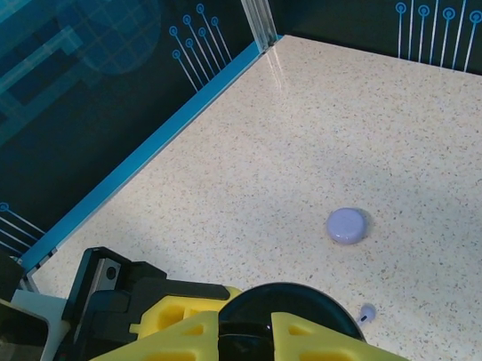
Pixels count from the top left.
For the log: distance between the round lilac case at (347,225) and the tiny pale earbud at (365,315)? Give it in m. Reply in plain English. Between the round lilac case at (347,225) and the tiny pale earbud at (365,315), the distance is 0.111 m.
Set the gripper width for the round lilac case at (347,225): how wide is it? Give it in m. Reply in plain English. The real width of the round lilac case at (347,225) is roughly 0.050 m.
In this image, which is closer: the table at (400,117) or the tiny pale earbud at (365,315)? Reply in plain English. The table at (400,117) and the tiny pale earbud at (365,315) differ in depth, and the closer of them is the tiny pale earbud.
